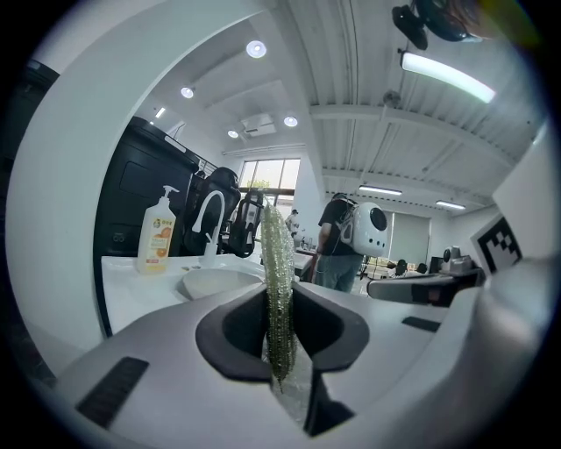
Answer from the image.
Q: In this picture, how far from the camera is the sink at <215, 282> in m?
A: Maybe 0.53m.
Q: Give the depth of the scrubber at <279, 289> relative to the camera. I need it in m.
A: About 0.09m from the camera.
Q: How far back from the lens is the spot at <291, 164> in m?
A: Its depth is about 5.70m.
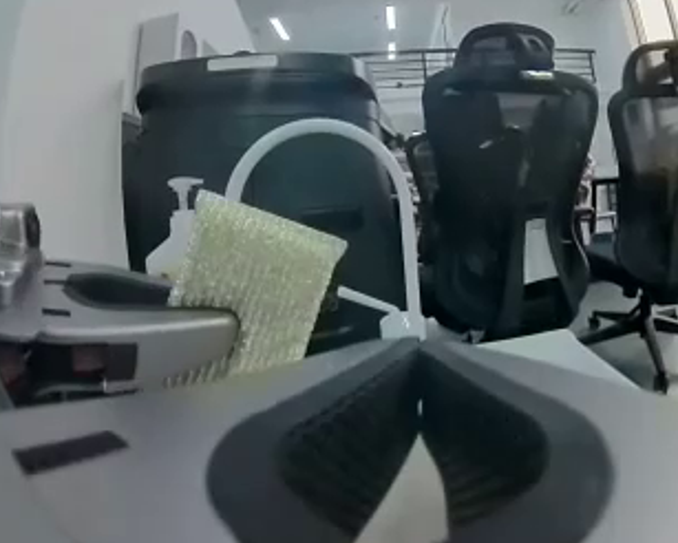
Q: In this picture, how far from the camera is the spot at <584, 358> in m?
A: Maybe 0.39m.
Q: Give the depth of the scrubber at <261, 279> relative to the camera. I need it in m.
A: About 0.20m from the camera.
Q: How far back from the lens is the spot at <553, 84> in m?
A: Its depth is about 0.58m.
